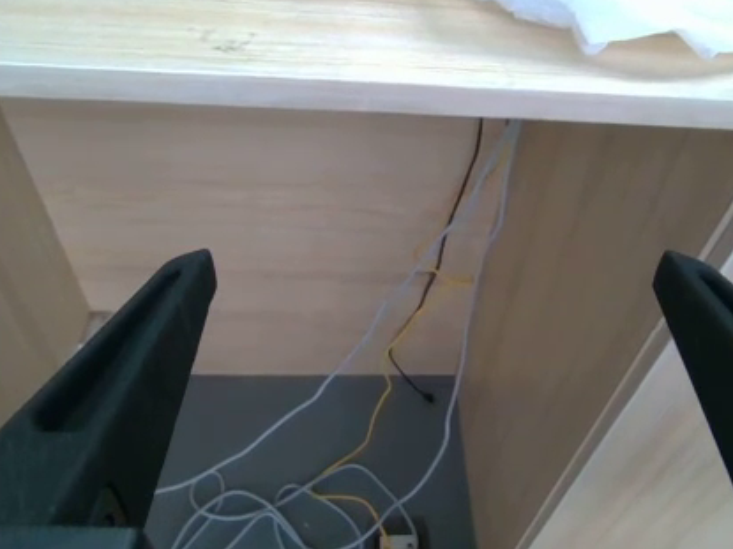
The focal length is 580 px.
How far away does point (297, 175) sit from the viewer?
3.179 feet

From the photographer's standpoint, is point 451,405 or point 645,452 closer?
point 645,452

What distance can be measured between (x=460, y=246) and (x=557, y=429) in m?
0.437

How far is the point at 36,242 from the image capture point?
3.215ft

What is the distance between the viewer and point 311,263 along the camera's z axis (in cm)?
111.0

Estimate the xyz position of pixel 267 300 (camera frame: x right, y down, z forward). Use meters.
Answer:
(-0.195, 0.055, 1.182)

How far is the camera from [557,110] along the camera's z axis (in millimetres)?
332

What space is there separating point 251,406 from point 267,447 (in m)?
0.104

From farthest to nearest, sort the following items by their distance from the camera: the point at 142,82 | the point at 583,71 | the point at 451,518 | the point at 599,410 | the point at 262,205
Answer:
the point at 451,518 → the point at 262,205 → the point at 599,410 → the point at 583,71 → the point at 142,82

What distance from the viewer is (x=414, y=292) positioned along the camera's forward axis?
1166 millimetres

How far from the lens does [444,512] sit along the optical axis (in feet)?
3.782

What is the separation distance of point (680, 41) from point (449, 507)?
3.282ft

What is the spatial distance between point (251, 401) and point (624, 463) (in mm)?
866

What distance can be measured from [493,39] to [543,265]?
46.8cm

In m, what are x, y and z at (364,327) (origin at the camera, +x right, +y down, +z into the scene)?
(0.000, 0.114, 1.242)

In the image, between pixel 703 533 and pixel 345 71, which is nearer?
pixel 345 71

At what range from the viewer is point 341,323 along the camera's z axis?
4.043 ft

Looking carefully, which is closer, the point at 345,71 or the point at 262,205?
the point at 345,71

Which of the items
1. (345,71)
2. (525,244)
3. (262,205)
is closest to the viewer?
(345,71)

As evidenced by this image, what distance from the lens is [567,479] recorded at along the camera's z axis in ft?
2.271

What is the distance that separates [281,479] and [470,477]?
1.266 ft

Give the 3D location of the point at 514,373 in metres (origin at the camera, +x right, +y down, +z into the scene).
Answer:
(0.236, 0.157, 0.906)

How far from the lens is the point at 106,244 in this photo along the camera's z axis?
3.527 ft
